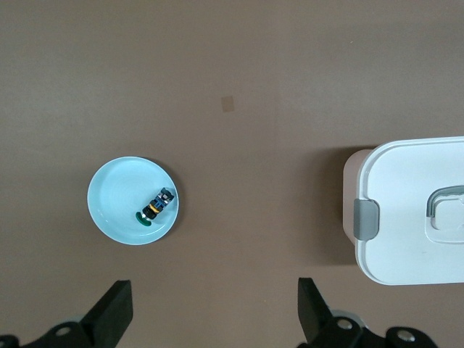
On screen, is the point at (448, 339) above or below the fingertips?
The point at (448, 339) appears below the fingertips in the photo.
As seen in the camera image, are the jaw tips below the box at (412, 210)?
Yes.
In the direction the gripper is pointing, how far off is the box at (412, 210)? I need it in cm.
Along where the gripper points, the separation between its tips and the box at (412, 210) is 27.5 cm.
